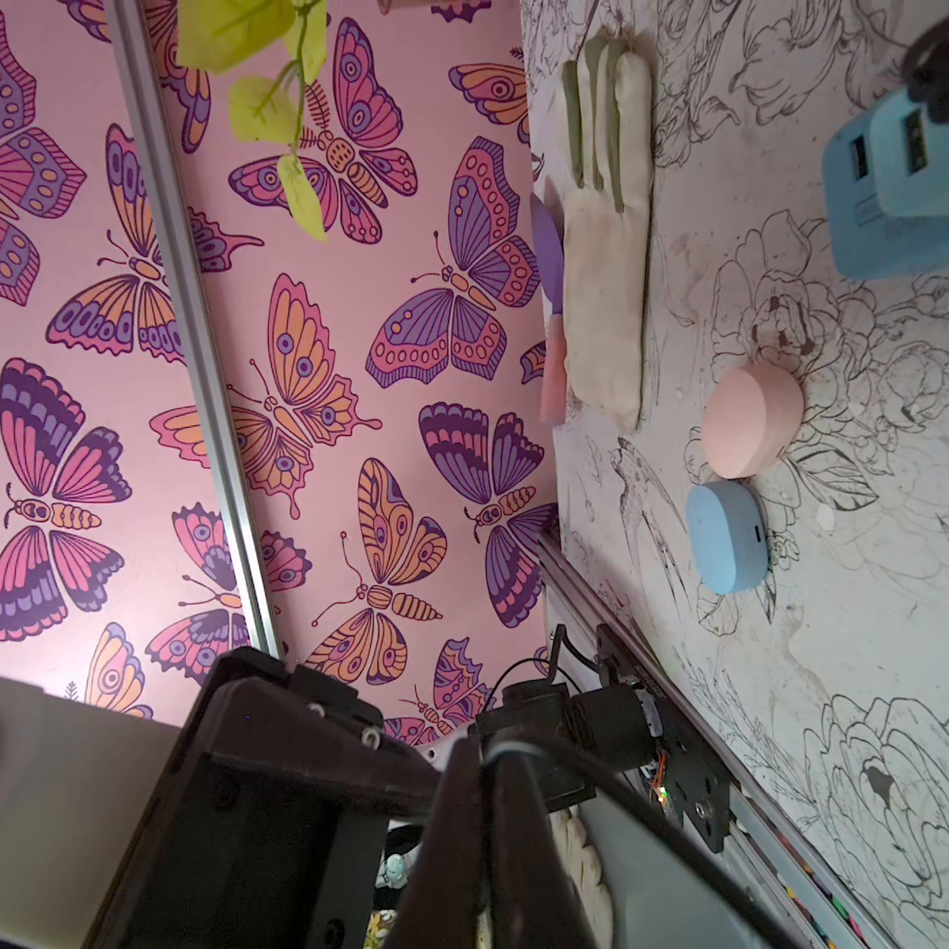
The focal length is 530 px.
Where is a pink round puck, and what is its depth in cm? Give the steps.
Position in the image: (751, 419)
Edge pixels: (709, 399), (790, 442)
Size in pixels = √((790 − 709)² + (442 − 399)²) = 92 px
True size ≈ 4.3 cm
Distance = focal length × true size ÷ size in pixels = 530 × 4.3 ÷ 92 = 24.8 cm
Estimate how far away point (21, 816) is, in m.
0.111
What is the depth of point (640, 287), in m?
0.376
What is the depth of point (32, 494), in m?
0.627
